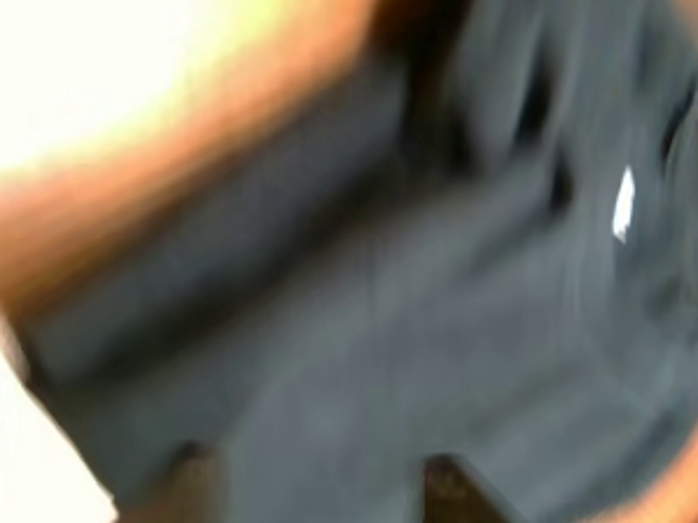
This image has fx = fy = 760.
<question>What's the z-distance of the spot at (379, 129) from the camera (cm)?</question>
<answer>16.9 cm.</answer>
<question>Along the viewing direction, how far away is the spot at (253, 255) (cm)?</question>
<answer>15.7 cm.</answer>
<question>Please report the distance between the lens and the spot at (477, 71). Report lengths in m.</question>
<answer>0.164 m.</answer>
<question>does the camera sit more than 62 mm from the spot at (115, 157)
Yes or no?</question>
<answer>Yes.</answer>
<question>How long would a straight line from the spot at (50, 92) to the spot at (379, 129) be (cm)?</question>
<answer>7.0 cm.</answer>
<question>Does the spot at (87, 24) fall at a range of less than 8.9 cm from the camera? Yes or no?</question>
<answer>No.</answer>
